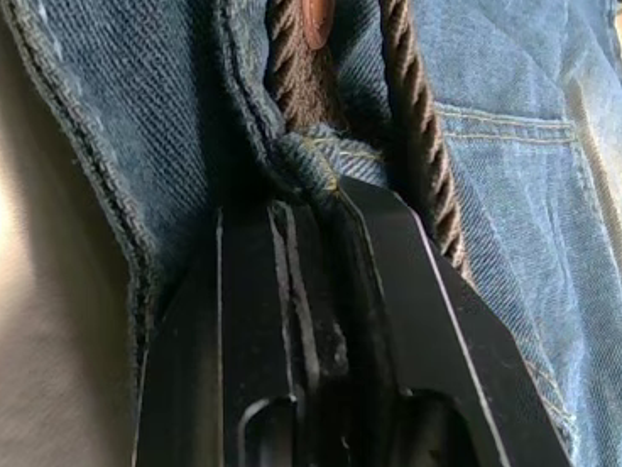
(1) As seen in the photo, which lies farther from the camera: the surface at (x=205, y=68) or the surface at (x=298, y=408)?
Solution: The surface at (x=205, y=68)
(2) Could you check if the surface at (x=32, y=170) is closer to the camera than 10 centimetres? (yes/no)
Solution: Yes
(3) For this image, is the surface at (x=127, y=327) less than 3 centimetres away from the camera? (yes/no)
Solution: No
(4) I want to know how far the surface at (x=298, y=408) is from the surface at (x=463, y=288).
Solution: Roughly 2.2 centimetres
(5) Let me know the depth of the surface at (x=463, y=288).
Solution: Roughly 7.1 centimetres
(6) How far is the surface at (x=130, y=293) from me, looking through this camera?
Solution: Roughly 8.0 centimetres
(7) Less than 4.4 centimetres between the lens and the surface at (x=93, y=181)? (yes/no)
Solution: No
